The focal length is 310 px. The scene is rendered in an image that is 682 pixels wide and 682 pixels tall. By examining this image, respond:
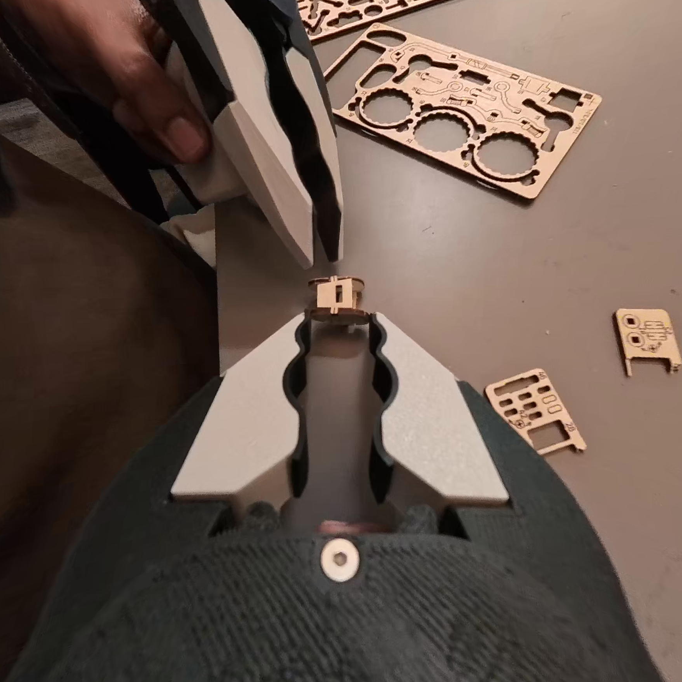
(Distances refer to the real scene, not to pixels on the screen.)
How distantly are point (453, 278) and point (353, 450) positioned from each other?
102mm

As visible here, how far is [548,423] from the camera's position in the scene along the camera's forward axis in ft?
0.455

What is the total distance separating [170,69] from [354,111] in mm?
120

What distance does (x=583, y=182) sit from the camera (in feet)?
0.579

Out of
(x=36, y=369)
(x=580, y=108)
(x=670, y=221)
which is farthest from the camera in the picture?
(x=580, y=108)

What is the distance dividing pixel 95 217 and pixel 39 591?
178 millimetres

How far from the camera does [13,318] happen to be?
0.130 m

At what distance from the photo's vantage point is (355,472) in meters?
0.141

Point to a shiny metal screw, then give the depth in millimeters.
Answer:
[339,563], 52 millimeters

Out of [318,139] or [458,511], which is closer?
[458,511]

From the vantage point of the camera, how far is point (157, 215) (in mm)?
383

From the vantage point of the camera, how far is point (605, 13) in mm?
216

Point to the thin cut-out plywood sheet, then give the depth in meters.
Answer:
(453, 106), 0.200 meters

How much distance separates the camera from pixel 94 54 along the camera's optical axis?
0.139m

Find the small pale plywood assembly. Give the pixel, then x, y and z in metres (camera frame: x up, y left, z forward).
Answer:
(335, 299), at (0.020, 0.002, 0.150)

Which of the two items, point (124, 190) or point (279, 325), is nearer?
point (279, 325)

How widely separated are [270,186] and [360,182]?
0.281 feet

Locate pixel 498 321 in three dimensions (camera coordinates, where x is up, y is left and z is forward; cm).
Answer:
(0.9, -7.9, 15.6)

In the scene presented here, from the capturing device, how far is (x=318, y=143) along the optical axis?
0.148m

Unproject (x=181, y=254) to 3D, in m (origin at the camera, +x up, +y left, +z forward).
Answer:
(0.056, 0.103, 0.205)
